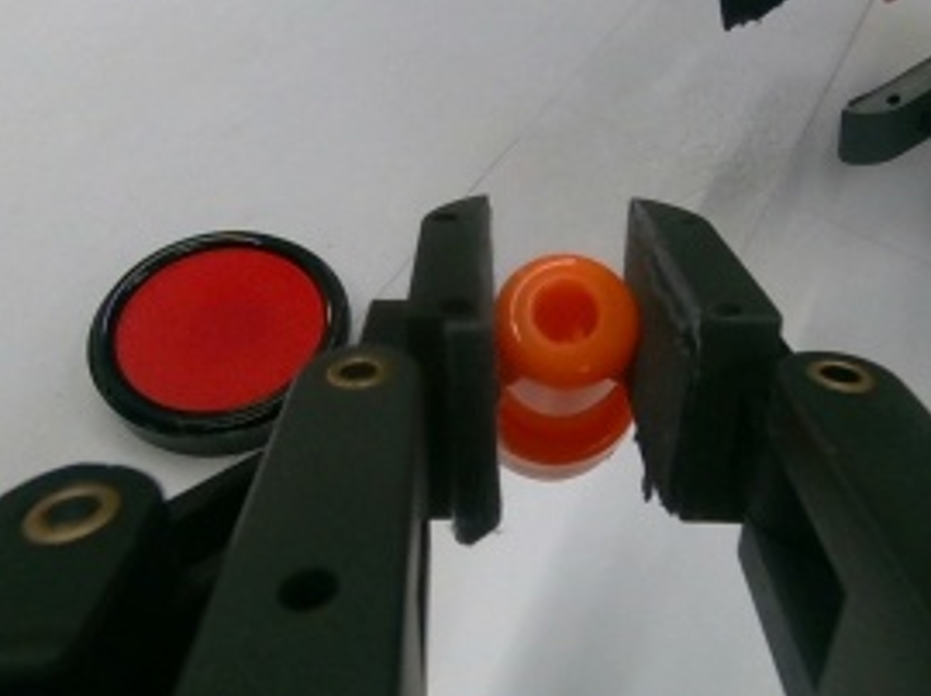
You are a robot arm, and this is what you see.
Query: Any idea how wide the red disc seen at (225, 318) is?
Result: 5.4 cm.
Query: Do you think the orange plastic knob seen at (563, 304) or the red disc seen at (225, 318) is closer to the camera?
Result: The orange plastic knob.
